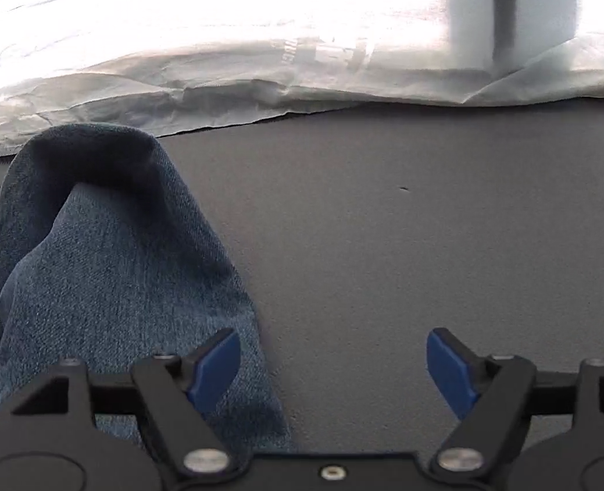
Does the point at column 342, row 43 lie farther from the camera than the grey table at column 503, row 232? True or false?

true

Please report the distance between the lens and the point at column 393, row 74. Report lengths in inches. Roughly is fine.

Roughly 11 inches.

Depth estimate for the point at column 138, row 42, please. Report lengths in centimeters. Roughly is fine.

About 33 centimeters from the camera.

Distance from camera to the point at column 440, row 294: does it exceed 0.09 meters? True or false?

true

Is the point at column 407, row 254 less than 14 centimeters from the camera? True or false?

false

